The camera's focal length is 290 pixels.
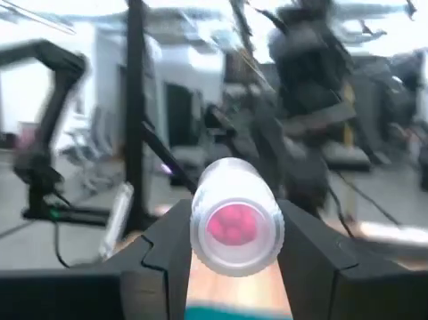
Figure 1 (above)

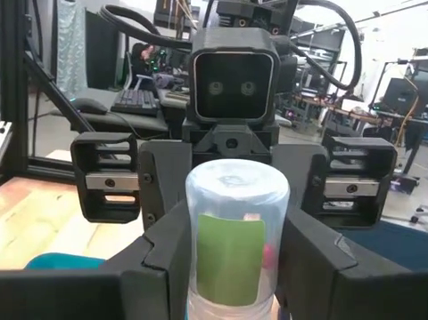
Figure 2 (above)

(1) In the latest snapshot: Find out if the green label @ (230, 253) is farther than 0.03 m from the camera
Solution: yes
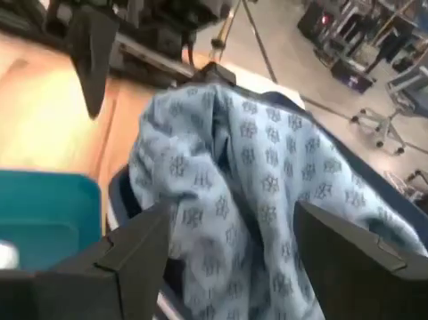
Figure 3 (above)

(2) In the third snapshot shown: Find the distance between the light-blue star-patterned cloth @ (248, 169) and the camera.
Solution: 0.158 m
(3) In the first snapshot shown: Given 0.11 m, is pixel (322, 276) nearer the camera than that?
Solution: yes
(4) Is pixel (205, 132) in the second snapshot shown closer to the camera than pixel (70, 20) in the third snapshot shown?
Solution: yes
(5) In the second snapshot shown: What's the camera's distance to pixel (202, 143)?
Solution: 0.175 m
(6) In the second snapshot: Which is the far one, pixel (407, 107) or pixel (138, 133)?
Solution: pixel (407, 107)
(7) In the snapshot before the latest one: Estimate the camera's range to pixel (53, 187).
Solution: 0.555 m
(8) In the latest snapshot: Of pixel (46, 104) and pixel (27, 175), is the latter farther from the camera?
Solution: no
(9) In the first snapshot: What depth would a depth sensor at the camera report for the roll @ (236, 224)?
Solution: 0.090 m
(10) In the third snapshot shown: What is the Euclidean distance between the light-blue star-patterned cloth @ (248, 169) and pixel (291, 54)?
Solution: 4.089 m
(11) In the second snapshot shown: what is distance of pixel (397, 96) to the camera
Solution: 4.349 m
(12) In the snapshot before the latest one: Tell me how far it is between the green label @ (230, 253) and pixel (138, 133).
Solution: 0.886 m
